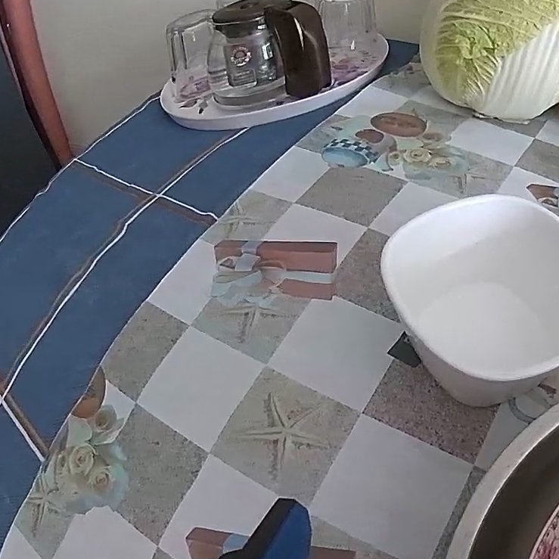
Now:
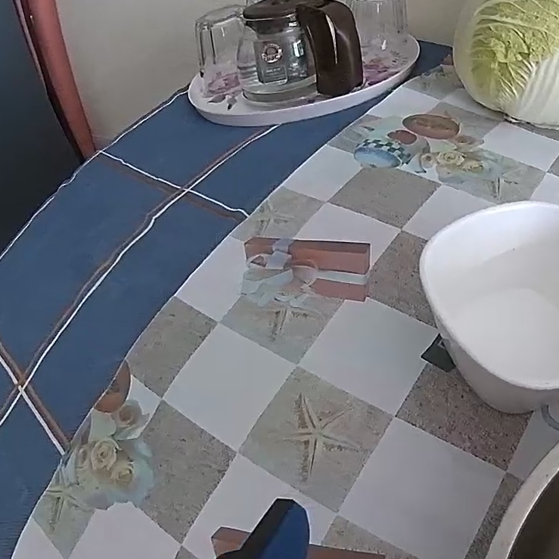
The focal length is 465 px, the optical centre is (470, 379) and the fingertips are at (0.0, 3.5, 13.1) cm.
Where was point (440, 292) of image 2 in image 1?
[402, 288]
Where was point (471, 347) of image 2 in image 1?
[433, 342]
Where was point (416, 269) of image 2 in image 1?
[379, 266]
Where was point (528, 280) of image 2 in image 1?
[491, 273]
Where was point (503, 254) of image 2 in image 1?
[466, 248]
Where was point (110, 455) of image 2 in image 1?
[88, 460]
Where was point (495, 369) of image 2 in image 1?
[457, 362]
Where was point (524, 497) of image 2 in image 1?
[486, 487]
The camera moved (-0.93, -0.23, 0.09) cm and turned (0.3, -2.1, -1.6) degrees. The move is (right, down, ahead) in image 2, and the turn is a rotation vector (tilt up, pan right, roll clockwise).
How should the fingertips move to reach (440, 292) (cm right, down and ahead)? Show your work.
Same point in image 1: (402, 288)
Lens distortion: small
Without the rotation = (402, 288) rotated by (-0.3, 2.1, 1.6) degrees = (422, 289)
Disparity in x = 422 - 440 = -18 px
Pixels from centre = 422 - 470 = -48 px
Depth = (focal length * move right - pixels from centre * move ahead) / disparity = (465 * (-0.93) - (-48) * 0.09) / (-18) = (-432.45 - (-4.32)) / (-18) = -428.13 / (-18) = 23.8 cm
Right of the camera = (x - centre x) * depth / focal length = (440 - 470) * 23.8 / 465 = -1.5 cm
Down from the camera = (y - centre y) * depth / focal length = (292 - 379) * 23.8 / 465 = -4.5 cm
From the fingertips = (right, down, depth) - fingertips = (-1.5, -4.5, 23.8) - (0.0, 3.5, 13.1) = (-1.5, -8.0, 10.7) cm
Is that point where the fingertips would close? no
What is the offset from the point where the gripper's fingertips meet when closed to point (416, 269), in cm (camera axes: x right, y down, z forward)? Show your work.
Same point in image 1: (379, 266)
Lens distortion: too large to triangulate
Depth by eye ≈ 29.5 cm
Right of the camera ≈ -3.5 cm
Down from the camera ≈ -7.2 cm
From the fingertips = (right, down, depth) - fingertips = (-3.5, -7.2, 29.5) - (0.0, 3.5, 13.1) = (-3.5, -10.7, 16.4) cm
Is that point where the fingertips would close? no
